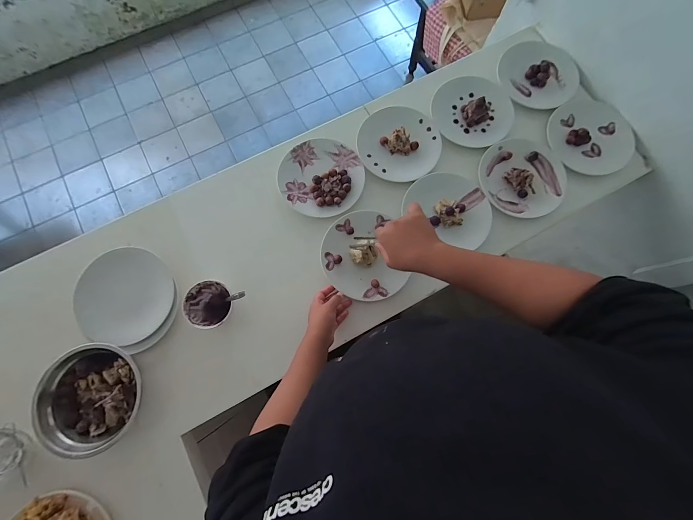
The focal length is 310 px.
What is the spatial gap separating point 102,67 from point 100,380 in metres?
2.225

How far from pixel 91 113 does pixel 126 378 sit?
199.5 cm

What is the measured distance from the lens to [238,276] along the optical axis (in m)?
0.770

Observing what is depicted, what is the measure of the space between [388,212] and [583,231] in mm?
858

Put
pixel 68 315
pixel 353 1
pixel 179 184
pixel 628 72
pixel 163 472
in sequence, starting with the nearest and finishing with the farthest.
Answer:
1. pixel 163 472
2. pixel 68 315
3. pixel 628 72
4. pixel 179 184
5. pixel 353 1

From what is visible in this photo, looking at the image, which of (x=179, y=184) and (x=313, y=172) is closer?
(x=313, y=172)

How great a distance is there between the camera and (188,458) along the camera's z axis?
62.7cm

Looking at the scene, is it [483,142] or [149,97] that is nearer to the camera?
[483,142]

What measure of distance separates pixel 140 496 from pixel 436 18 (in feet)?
6.411

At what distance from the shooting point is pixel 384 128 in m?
0.787

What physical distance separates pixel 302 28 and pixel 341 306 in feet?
6.764

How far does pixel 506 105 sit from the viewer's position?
80.9 centimetres

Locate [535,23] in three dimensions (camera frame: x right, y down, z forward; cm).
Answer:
(54.9, -68.7, 89.3)

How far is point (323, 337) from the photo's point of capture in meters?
0.555

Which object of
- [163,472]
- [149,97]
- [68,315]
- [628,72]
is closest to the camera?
[163,472]

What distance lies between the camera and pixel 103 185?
1720 millimetres

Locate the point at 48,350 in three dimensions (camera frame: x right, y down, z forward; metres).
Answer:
(-0.655, 0.200, 0.677)

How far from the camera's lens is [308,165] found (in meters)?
0.764

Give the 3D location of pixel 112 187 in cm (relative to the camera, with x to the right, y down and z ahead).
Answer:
(-129.9, -40.5, 170.6)

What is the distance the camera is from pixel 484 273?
0.422m

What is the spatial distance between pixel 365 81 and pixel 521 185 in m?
1.479

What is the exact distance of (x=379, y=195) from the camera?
0.736m

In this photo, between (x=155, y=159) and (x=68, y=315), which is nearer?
(x=68, y=315)
